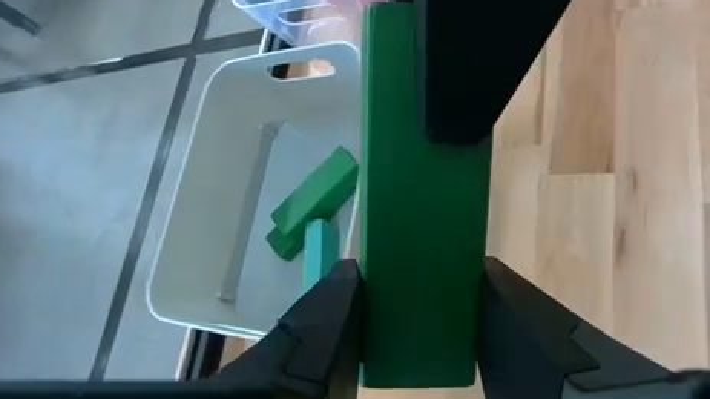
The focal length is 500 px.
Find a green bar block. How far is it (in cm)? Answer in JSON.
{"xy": [424, 178], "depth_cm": 9.1}
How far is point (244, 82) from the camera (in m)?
0.39
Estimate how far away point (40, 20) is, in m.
3.09
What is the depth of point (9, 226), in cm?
241.1
